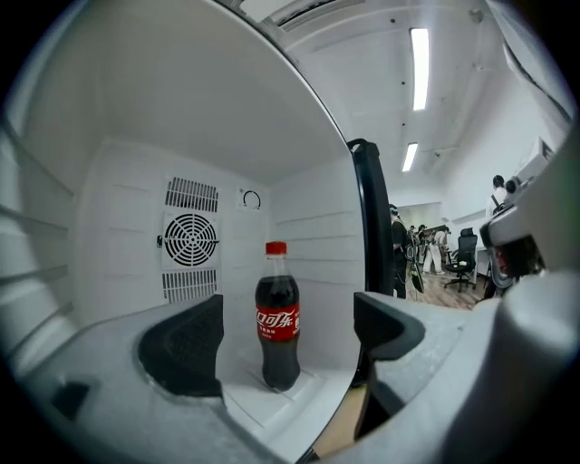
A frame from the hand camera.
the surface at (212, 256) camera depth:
22 cm
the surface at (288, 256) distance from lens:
29 cm
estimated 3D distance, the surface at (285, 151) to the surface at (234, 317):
32 cm
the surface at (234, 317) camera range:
24 cm
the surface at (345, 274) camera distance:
21 cm
